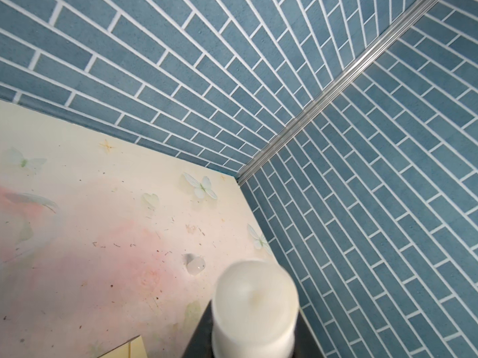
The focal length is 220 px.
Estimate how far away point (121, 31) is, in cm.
38.1
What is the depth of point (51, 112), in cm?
42.5
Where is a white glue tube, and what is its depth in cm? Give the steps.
Position in the image: (255, 302)
Endpoints: (212, 309), (298, 309)
Apparent size = 298 − 212 = 86 px
Real size ≈ 2.3 cm
Depth = focal length × real size / apparent size = 220 × 2.3 / 86 = 5.9 cm
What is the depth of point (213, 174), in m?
0.729
